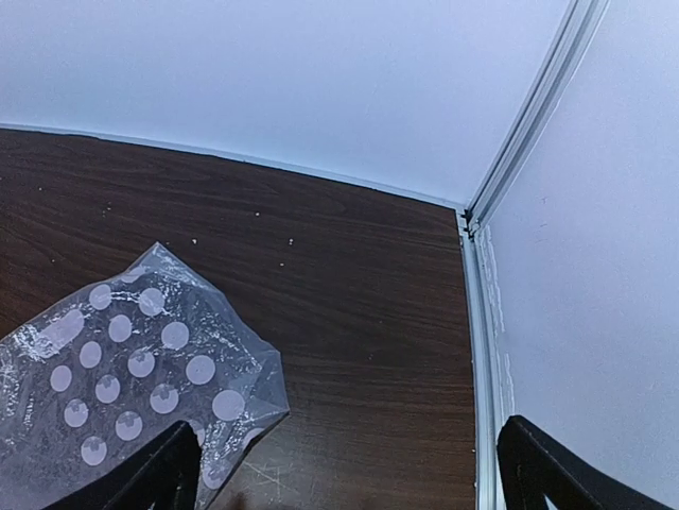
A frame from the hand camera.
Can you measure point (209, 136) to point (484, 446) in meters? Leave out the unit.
0.543
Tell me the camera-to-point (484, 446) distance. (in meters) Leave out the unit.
0.298
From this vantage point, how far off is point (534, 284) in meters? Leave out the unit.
0.366
